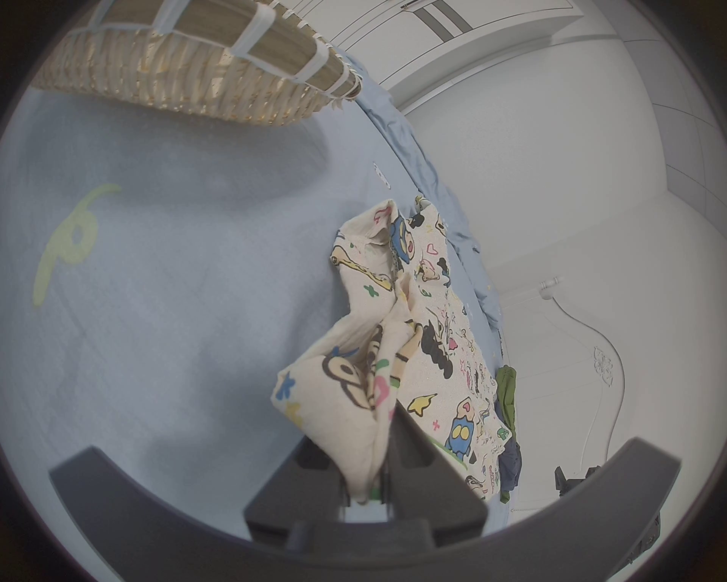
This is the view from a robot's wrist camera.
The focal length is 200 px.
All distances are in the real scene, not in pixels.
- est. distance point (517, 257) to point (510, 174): 76.7 cm.
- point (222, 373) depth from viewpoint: 6.1 cm.
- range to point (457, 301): 33.1 cm.
